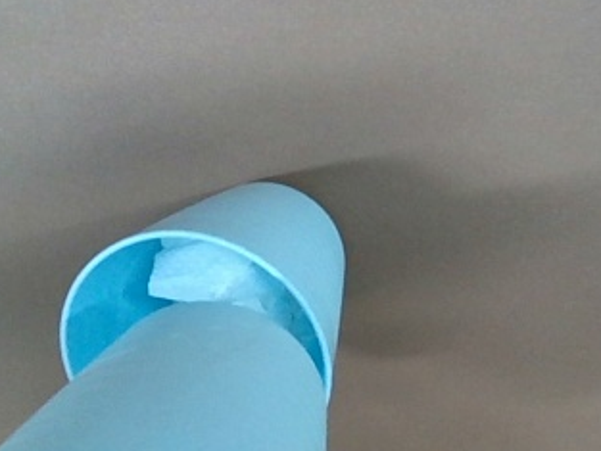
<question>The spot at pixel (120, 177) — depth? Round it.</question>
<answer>The camera is 28 cm from the spot at pixel (120, 177).</answer>
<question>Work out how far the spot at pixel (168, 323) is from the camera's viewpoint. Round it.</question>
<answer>Around 17 cm.</answer>
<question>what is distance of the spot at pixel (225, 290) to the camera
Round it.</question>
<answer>The camera is 20 cm from the spot at pixel (225, 290).</answer>
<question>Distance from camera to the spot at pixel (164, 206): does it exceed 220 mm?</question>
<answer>Yep</answer>
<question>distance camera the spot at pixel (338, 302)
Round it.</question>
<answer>Roughly 23 cm from the viewpoint.</answer>
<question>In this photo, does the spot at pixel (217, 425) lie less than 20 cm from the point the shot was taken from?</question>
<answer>Yep</answer>
